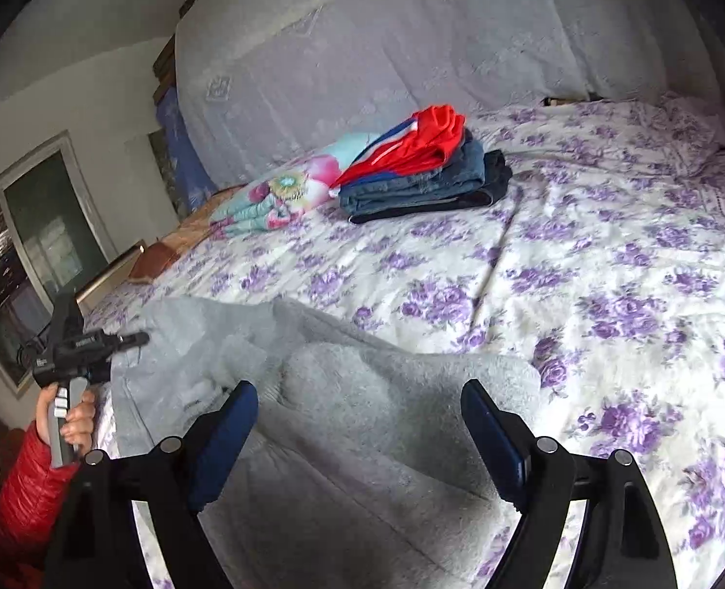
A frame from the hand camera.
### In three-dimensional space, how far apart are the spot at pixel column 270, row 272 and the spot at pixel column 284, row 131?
74.2 centimeters.

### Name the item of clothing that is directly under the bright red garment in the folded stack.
Folded blue denim

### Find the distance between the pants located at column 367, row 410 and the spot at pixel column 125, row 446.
22.7 centimeters.

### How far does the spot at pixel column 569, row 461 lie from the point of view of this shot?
5.7 centimeters.

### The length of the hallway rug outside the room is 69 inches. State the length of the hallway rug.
69 inches

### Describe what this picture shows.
A gray garment is spread out on a floral-covered bed in front of black gripper jaws, with a stack of folded clothes farther back and a hand in a red sleeve holding another gripper-like device at the left.

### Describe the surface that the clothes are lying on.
The clothes are on a bed covered with a white sheet with a purple floral pattern.

